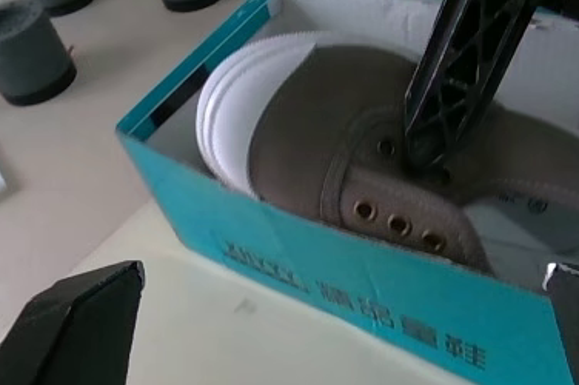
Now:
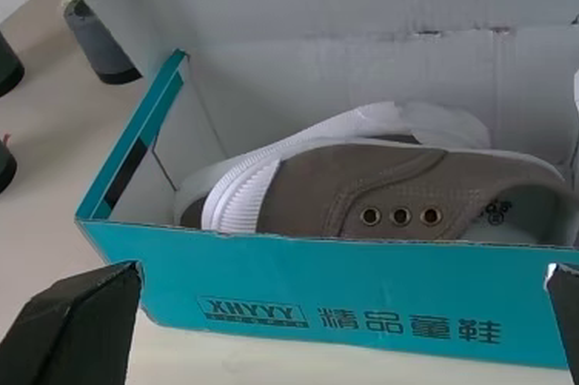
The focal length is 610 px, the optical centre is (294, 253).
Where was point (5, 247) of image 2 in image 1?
[53, 141]
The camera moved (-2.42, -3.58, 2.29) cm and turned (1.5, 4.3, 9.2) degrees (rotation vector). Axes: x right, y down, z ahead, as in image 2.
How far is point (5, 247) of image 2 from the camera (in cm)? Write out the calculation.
Match in image 1: (53, 141)
Lens distortion: small
Without the rotation = (53, 141) rotated by (-1.5, -4.3, -9.2) degrees = (-15, 199)
Disparity in y = 199 - 247 = -48 px
Pixels from centre = 199 - 253 = -54 px
Depth = (focal length * move down - pixels from centre * move ahead) / disparity = (610 * (-3.58) - (-54) * 2.29) / (-48) = (-2183.8 - (-123.66)) / (-48) = -2060.14 / (-48) = 42.9 cm
